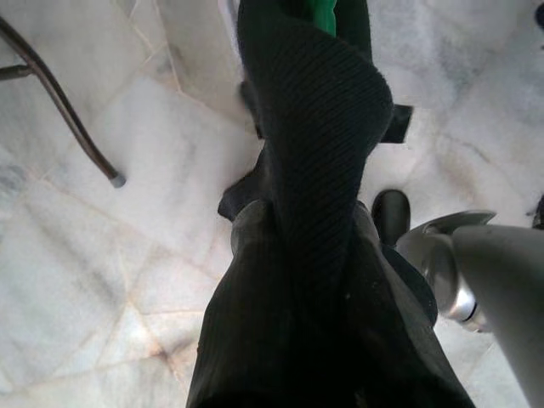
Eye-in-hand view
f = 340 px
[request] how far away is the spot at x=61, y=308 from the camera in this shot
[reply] around 70.9 centimeters
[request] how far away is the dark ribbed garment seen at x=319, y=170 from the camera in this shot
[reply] around 6.0 centimeters
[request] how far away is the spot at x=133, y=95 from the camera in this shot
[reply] around 61.1 centimeters
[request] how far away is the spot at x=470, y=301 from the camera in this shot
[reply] around 27.1 centimeters
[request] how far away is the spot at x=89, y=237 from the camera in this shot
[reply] around 67.1 centimeters
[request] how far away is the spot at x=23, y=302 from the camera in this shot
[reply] around 71.8 centimeters
